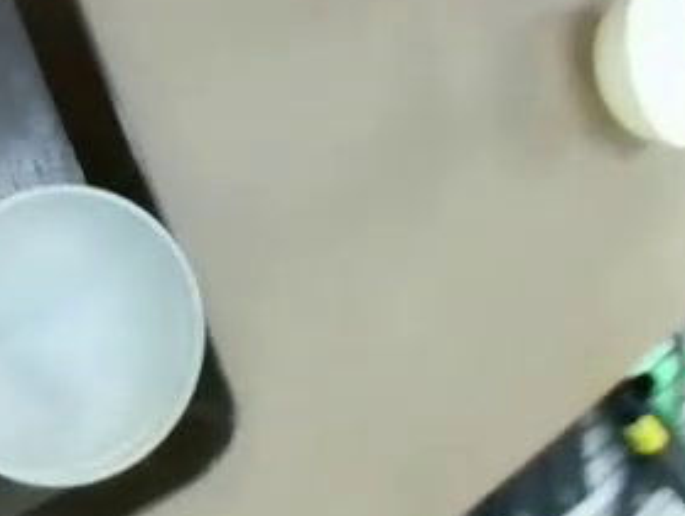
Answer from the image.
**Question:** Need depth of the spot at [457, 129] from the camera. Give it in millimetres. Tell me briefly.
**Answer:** 489 mm from the camera.

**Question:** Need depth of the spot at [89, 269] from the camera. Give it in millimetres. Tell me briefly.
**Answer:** 337 mm from the camera.

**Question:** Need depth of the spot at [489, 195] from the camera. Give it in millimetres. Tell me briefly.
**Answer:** 505 mm from the camera.

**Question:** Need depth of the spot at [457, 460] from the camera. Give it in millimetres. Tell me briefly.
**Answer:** 498 mm from the camera.

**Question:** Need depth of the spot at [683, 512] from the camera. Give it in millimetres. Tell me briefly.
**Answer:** 921 mm from the camera.

